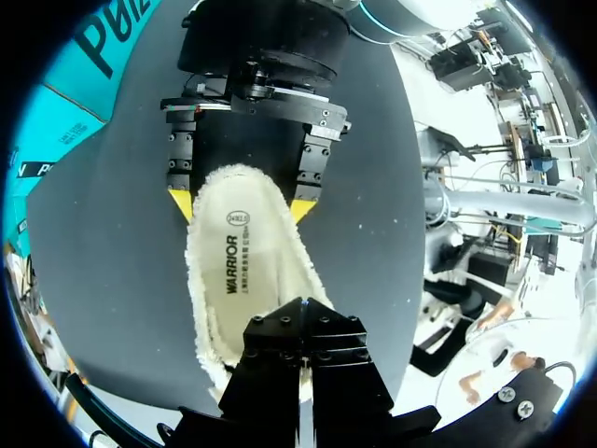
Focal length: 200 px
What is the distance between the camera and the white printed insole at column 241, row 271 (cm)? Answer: That's 15.3 centimetres.
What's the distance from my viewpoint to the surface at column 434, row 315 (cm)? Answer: Roughly 147.9 centimetres.
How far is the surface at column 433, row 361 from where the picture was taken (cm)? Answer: Approximately 94.0 centimetres.
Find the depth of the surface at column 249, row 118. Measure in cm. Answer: It's about 16.2 centimetres away.
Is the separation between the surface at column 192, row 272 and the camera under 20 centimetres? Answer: Yes.
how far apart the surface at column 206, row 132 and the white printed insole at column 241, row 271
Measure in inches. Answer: It comes to 5.1 inches.
